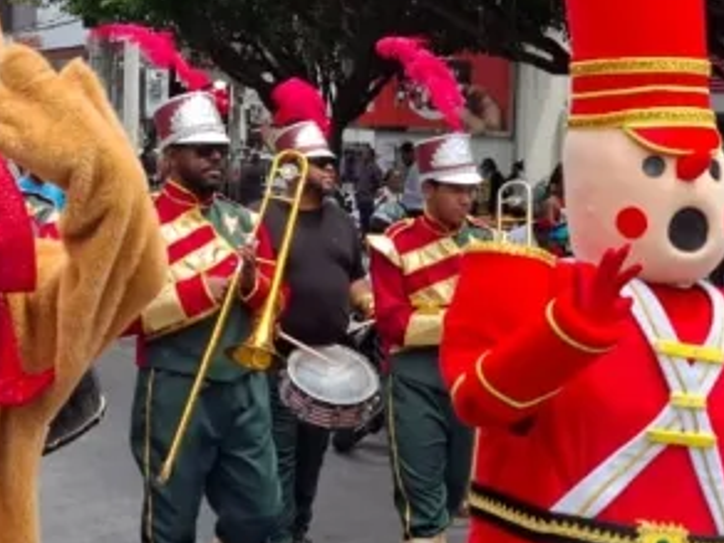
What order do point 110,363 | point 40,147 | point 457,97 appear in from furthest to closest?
point 110,363 → point 457,97 → point 40,147

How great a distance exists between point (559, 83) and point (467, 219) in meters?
19.0

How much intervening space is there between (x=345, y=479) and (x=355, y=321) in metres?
1.25

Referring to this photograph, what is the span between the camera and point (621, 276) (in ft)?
8.83

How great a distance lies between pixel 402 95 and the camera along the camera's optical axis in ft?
23.2

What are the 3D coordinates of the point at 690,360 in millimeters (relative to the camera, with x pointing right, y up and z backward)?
(663, -179, -3037)

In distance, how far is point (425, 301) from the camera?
552 cm

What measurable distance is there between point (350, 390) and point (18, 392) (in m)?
2.90

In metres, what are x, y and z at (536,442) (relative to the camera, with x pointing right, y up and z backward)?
(0.35, -0.35, -3.05)

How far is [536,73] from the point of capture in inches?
955

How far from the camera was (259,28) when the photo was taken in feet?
57.5

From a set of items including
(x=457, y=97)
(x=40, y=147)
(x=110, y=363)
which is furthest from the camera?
(x=110, y=363)

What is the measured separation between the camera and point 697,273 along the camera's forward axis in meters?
3.08

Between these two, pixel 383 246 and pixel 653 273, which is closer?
pixel 653 273

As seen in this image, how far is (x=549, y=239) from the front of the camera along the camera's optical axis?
31.4 ft

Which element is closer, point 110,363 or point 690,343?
point 690,343

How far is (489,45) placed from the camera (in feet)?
46.2

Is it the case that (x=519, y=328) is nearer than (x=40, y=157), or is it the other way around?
(x=40, y=157)

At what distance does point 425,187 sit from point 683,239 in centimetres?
278

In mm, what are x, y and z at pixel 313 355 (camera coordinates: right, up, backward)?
(-182, -316, -5577)

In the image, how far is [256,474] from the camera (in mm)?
4999

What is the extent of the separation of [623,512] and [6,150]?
1.43 metres

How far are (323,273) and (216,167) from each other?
3.11 ft
